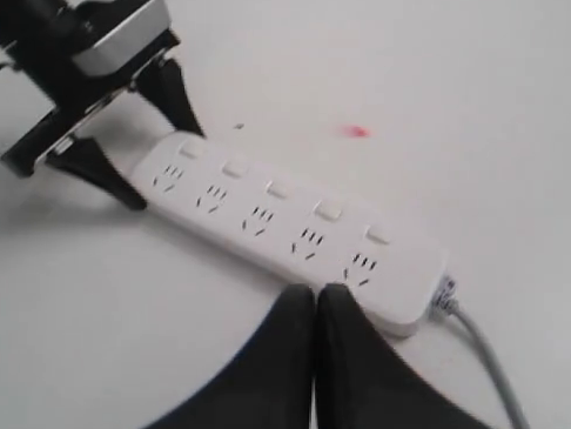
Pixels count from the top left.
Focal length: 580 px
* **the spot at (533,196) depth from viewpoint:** 434 millimeters
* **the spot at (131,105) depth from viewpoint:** 526 millimeters
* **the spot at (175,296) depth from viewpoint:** 422 millimeters
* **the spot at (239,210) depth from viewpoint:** 418 millimeters
